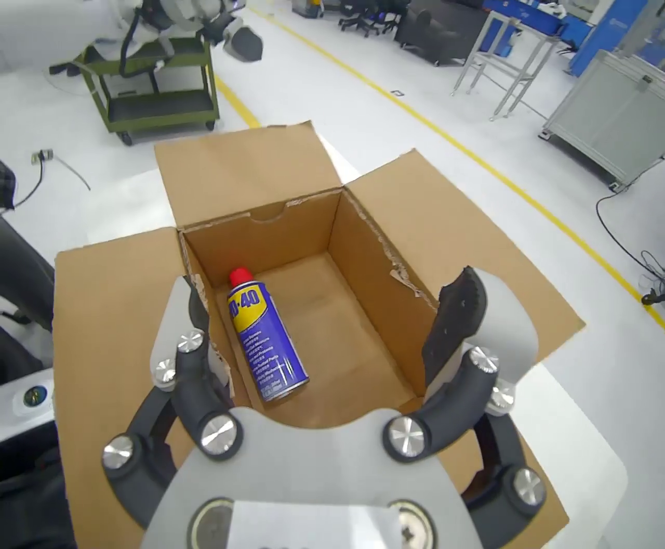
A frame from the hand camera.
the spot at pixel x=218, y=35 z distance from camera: 314 mm.
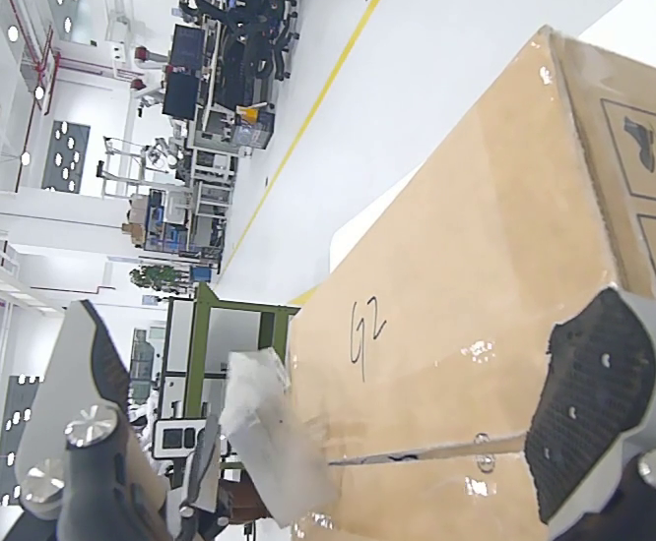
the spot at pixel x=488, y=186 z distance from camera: 172 mm.
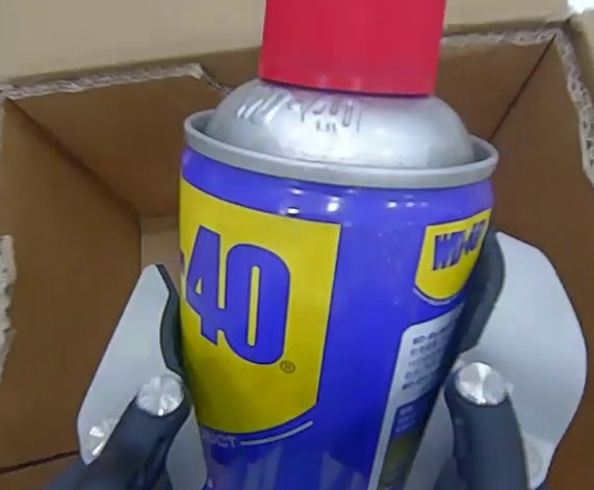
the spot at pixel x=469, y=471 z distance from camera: 74 mm.
